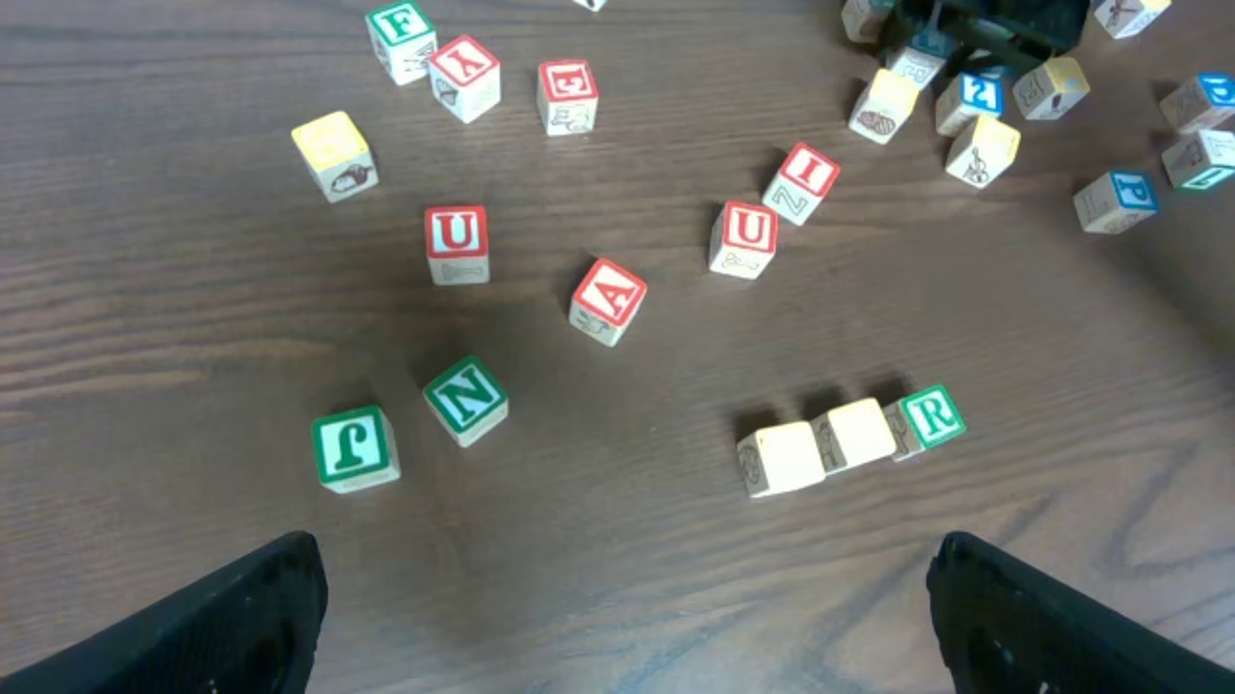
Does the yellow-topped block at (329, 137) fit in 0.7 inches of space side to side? no
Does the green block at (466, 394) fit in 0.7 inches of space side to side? no
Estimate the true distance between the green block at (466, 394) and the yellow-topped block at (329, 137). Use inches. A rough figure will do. about 6 inches
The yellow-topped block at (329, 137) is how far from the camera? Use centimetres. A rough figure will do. about 32 centimetres
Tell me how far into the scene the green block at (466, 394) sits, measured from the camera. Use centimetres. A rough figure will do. about 29 centimetres
